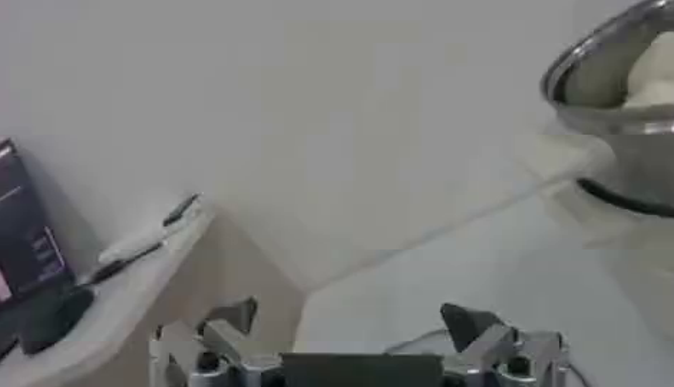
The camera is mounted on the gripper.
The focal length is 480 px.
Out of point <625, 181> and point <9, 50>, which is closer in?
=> point <625, 181>
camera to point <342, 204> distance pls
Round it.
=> around 73 cm
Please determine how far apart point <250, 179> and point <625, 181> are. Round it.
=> around 53 cm
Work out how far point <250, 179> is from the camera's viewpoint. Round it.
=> around 73 cm
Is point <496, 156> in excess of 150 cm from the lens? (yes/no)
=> no
